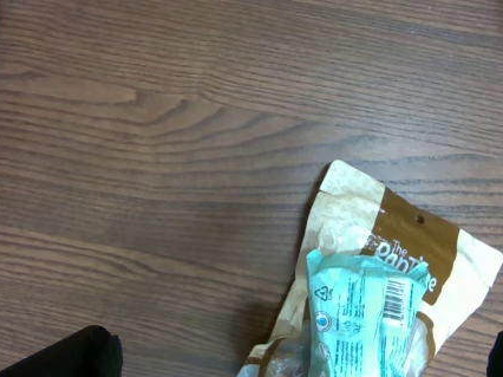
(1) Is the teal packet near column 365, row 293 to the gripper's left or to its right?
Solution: right
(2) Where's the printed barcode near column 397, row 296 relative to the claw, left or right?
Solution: right
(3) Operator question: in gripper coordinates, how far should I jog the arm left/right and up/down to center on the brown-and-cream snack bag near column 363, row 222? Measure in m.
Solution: right by 0.045 metres; down by 0.048 metres
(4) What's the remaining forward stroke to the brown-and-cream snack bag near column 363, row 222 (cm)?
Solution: about 16.2 centimetres
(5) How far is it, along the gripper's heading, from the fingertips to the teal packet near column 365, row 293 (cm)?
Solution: about 12.6 centimetres
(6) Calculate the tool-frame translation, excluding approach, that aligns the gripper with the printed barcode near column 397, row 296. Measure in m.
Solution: right by 0.064 metres; down by 0.082 metres
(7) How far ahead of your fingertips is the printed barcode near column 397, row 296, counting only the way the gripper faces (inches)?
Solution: about 4.9 inches
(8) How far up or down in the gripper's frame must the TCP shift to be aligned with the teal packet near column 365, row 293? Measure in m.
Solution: down by 0.080 metres
